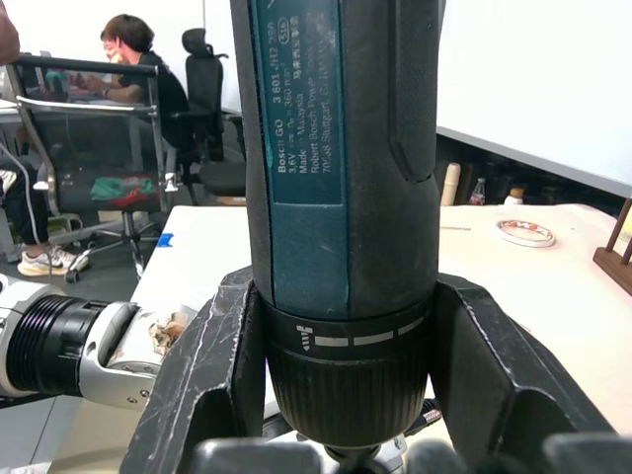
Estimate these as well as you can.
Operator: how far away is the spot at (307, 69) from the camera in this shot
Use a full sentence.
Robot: Seen from the camera, the spot at (307, 69) lies at a depth of 6.0 centimetres.
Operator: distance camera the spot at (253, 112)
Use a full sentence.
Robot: In camera coordinates, the spot at (253, 112) has a depth of 6.5 centimetres.
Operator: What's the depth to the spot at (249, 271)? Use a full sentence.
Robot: The distance between the lens and the spot at (249, 271) is 8.6 centimetres.
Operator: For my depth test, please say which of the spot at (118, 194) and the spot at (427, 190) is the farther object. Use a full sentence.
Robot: Out of the spot at (118, 194) and the spot at (427, 190), the one further from the camera is the spot at (118, 194).
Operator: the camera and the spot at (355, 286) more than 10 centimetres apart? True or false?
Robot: False
